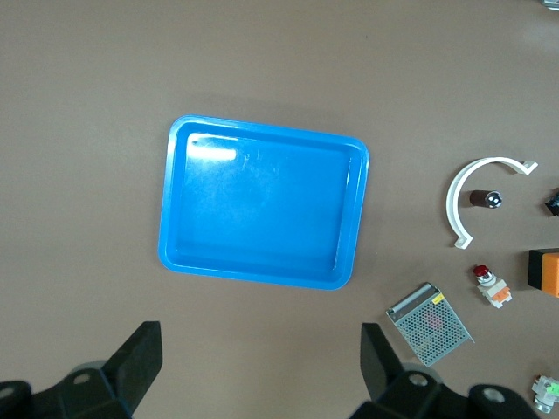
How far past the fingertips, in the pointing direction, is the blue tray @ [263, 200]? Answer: Approx. 43.6 centimetres.
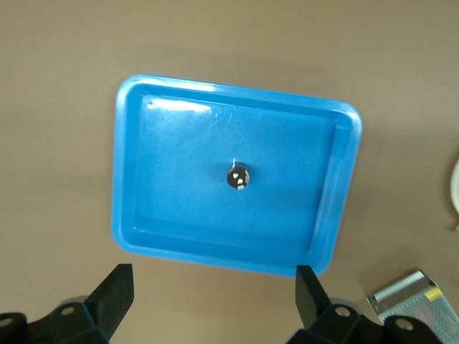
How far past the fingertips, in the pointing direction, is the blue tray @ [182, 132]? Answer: Approx. 25.4 centimetres.
